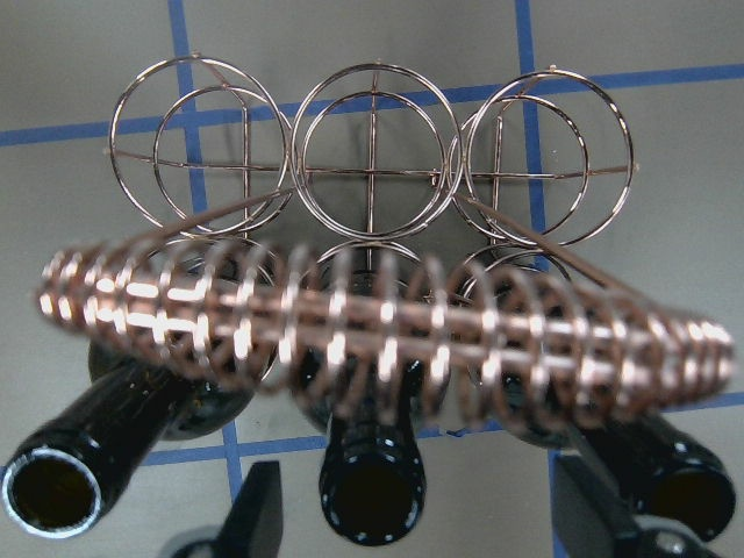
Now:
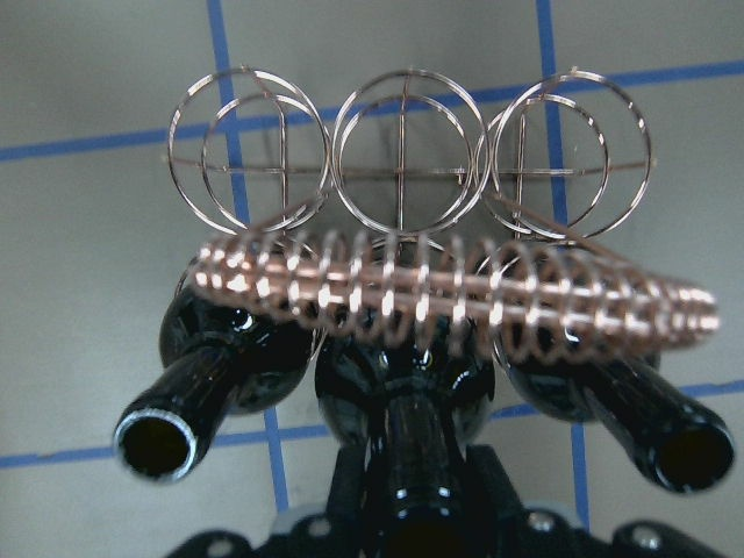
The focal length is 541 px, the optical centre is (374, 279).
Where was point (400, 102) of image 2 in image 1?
[370, 99]
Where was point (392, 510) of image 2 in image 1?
moved
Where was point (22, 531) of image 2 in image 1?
out of view
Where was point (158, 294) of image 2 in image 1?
hidden
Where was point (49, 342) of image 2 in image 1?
out of view
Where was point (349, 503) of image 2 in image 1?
on the gripper
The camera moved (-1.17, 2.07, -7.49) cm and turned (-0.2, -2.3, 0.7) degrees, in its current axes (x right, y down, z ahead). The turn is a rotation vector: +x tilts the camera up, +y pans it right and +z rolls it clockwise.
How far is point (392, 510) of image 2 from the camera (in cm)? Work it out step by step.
Same point in image 1: it moved, so can't triangulate
Depth ≈ 12.2 cm
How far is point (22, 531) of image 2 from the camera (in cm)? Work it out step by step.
Same point in image 1: out of view, so can't triangulate
Depth ≈ 49.6 cm
